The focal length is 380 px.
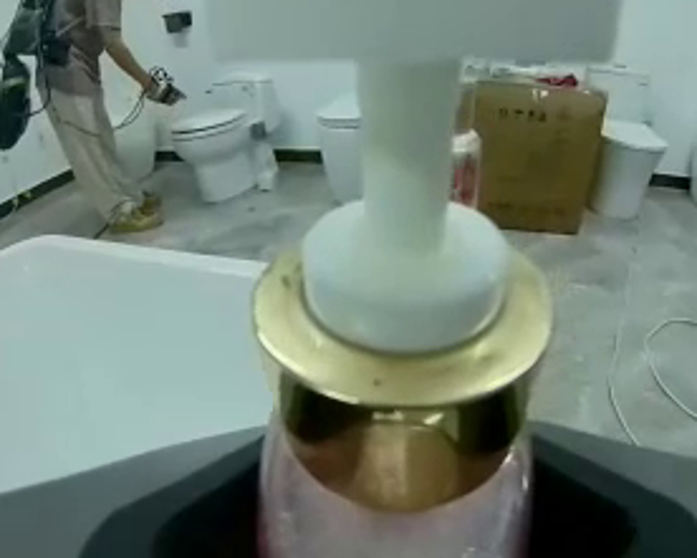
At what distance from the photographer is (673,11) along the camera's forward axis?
53.32 inches

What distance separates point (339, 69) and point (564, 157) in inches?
57.95

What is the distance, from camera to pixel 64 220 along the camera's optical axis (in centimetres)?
205.3

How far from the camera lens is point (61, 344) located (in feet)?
1.174

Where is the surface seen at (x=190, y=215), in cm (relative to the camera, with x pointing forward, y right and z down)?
(195.1, -83.8, -32.4)

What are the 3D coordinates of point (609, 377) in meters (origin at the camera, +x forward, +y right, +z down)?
(0.909, 0.719, 0.290)

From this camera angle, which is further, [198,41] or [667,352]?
[198,41]

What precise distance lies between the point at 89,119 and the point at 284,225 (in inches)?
40.49

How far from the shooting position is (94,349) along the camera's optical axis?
35.0 cm

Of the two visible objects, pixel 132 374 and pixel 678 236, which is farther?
pixel 678 236

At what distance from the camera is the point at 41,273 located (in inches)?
18.43

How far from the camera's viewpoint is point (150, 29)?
2.291 m

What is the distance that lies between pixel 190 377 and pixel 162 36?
9.616 ft

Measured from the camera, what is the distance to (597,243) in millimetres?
1457

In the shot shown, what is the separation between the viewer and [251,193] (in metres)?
2.135

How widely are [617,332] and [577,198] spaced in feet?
2.225

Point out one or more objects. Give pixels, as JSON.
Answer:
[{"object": "bottle", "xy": [390, 511]}]

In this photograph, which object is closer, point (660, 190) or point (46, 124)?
point (660, 190)
